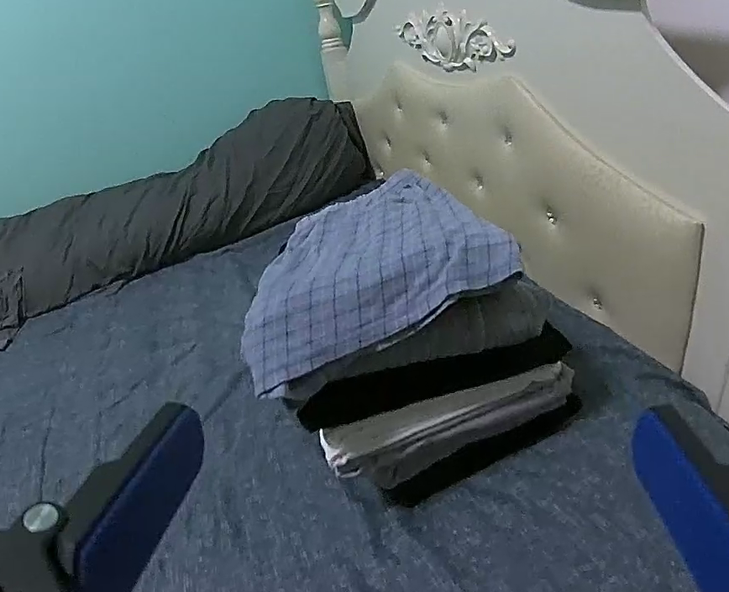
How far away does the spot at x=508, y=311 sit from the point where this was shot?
The camera is 0.419 m from the spot at x=508, y=311.

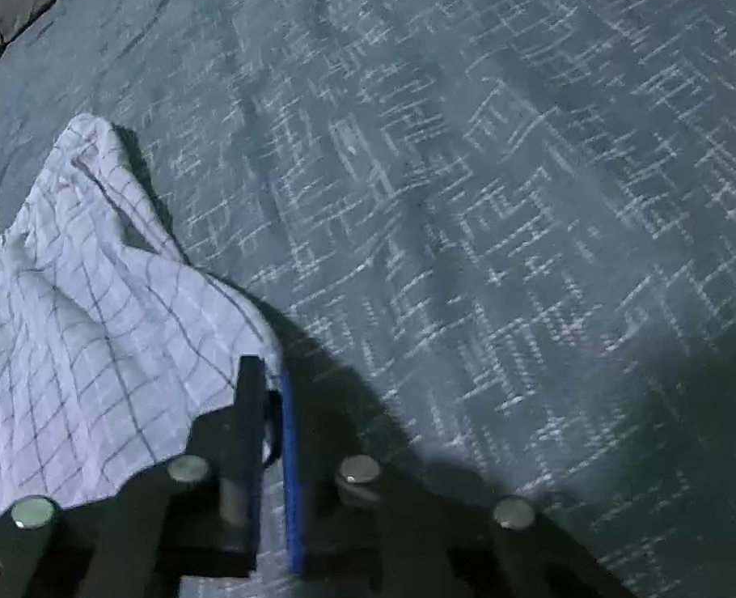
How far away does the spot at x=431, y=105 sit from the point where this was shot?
The camera is 0.152 m from the spot at x=431, y=105.

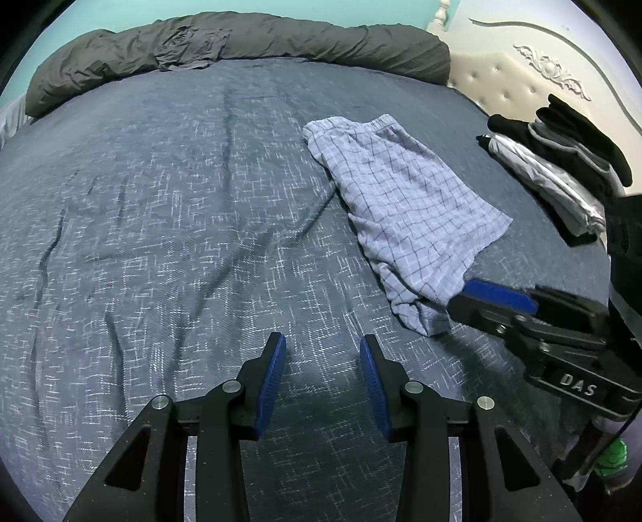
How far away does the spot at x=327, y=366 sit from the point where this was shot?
The camera is 0.148 m from the spot at x=327, y=366.

